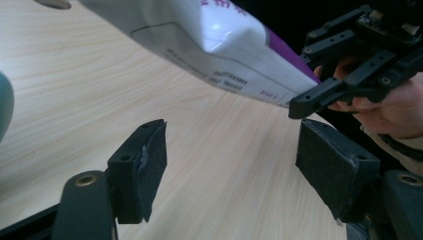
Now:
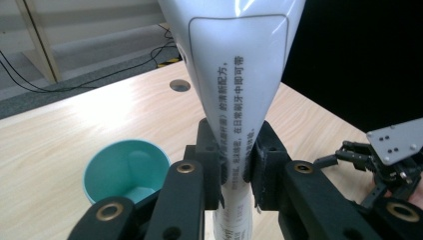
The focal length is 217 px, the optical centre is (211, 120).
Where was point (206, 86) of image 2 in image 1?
moved
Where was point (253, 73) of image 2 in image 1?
moved
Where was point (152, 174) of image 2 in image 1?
out of view
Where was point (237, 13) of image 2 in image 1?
moved
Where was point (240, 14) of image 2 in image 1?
moved
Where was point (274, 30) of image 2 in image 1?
moved
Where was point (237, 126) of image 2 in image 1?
moved
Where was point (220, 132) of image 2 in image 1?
moved
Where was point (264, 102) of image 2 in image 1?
moved
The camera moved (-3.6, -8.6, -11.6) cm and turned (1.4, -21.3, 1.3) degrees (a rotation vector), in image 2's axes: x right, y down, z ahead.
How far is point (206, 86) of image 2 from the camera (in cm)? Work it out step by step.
Same point in image 1: it moved, so can't triangulate
Estimated depth ≈ 6.8 cm
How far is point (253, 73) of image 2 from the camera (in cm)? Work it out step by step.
Same point in image 1: it moved, so can't triangulate
Estimated depth ≈ 6.4 cm
